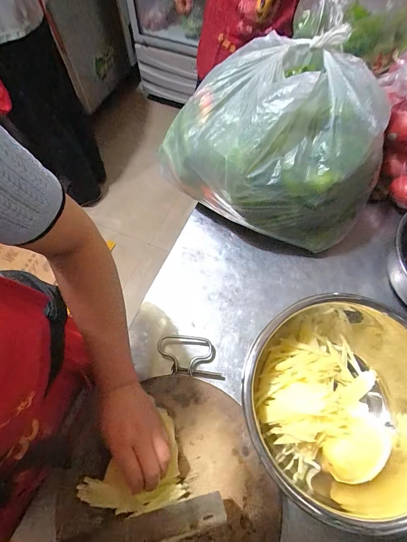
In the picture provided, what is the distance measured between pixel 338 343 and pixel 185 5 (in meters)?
1.273

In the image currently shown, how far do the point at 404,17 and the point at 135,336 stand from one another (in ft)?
2.658

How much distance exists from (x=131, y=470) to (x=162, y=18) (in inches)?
75.56

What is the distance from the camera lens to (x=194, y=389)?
444 millimetres

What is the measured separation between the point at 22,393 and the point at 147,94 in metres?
2.019

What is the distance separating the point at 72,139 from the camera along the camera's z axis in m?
1.325

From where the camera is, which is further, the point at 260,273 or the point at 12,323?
the point at 260,273

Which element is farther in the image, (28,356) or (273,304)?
(273,304)

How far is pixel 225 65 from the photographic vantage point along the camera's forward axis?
0.519 metres

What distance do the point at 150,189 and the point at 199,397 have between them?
55.34 inches

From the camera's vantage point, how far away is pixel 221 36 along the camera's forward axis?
104.2 centimetres

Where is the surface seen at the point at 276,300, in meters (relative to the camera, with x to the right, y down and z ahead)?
(0.135, 0.054, 0.549)

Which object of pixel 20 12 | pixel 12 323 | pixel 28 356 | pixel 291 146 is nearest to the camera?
pixel 12 323

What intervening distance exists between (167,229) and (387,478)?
51.44 inches

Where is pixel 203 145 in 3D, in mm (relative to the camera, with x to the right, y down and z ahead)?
(0, -206, 484)

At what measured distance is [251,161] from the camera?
432mm

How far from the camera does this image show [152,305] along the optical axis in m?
0.528

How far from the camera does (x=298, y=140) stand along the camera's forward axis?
1.449ft

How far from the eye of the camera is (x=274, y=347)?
479 mm

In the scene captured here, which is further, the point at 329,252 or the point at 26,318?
the point at 329,252

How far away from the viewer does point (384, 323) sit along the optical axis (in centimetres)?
42.4

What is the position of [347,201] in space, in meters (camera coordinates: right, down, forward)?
(0.245, -0.118, 0.501)

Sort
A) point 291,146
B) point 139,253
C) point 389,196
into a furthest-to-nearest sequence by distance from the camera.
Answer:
point 139,253 > point 389,196 > point 291,146
